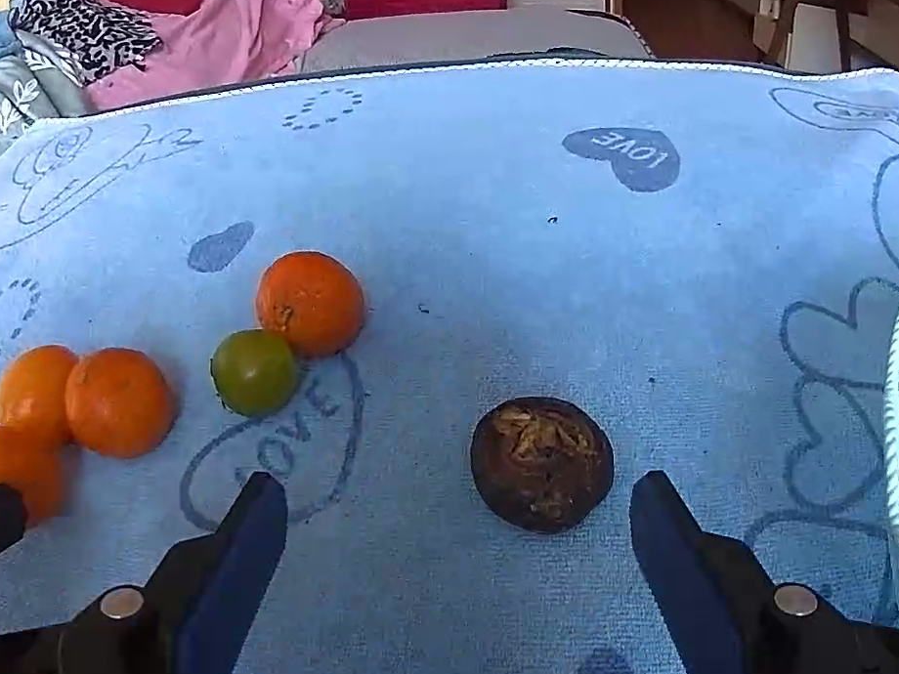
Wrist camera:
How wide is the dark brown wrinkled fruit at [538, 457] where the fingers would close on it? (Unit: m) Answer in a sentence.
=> The breadth of the dark brown wrinkled fruit at [538, 457] is about 0.039 meters.
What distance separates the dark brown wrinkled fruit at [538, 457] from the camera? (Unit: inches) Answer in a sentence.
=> The range from the camera to the dark brown wrinkled fruit at [538, 457] is 6.2 inches.
